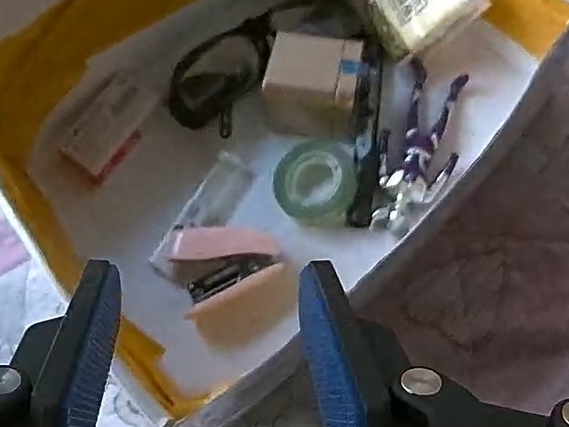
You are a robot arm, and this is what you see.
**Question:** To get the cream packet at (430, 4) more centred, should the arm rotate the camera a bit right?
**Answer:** Yes

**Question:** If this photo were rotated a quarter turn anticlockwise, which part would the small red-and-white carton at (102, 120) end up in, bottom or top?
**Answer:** Bottom

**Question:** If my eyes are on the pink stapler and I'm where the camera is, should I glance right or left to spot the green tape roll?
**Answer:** Right

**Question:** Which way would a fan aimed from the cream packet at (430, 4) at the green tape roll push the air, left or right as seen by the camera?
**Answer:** Left

